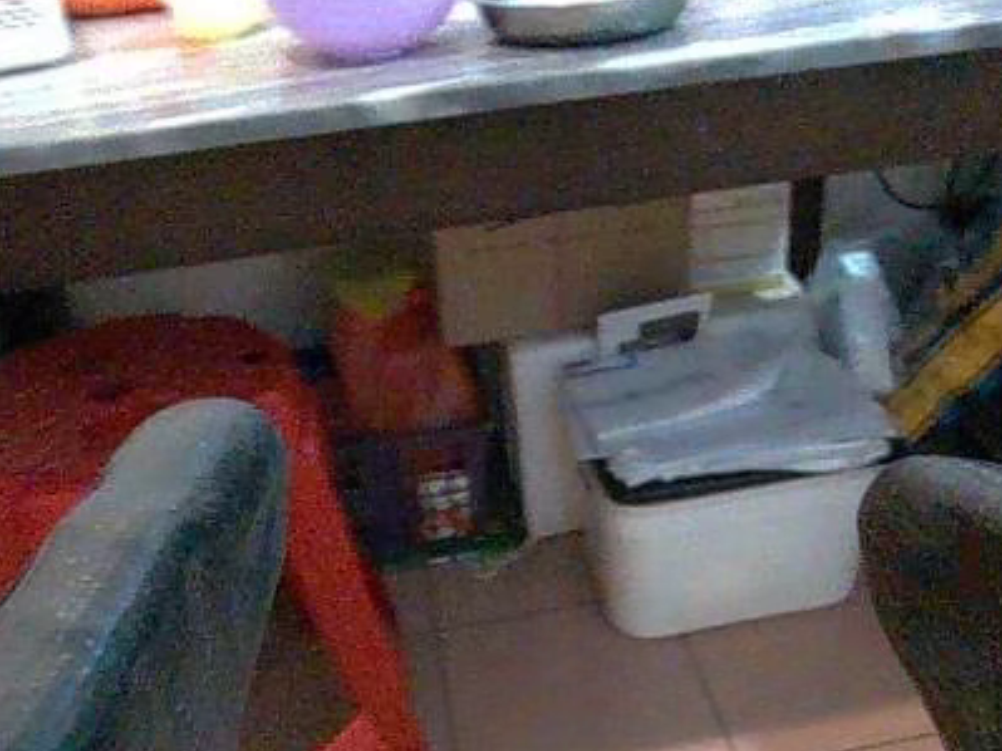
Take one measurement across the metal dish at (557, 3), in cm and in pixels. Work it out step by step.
Actual size: about 13.1 cm
Endpoints: (475, 3), (686, 3)
Size in the image = 686 - 475 = 211 px
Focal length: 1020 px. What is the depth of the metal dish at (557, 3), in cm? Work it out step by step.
Distance from the camera = focal length * actual size / size in the image = 1020 * 13.1 / 211 = 63.3 cm
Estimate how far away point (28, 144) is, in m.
0.556
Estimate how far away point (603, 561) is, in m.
1.123
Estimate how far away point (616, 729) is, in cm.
105.5
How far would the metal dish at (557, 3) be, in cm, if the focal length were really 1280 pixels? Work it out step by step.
Distance from the camera = focal length * actual size / size in the image = 1280 * 13.1 / 211 = 79.5 cm
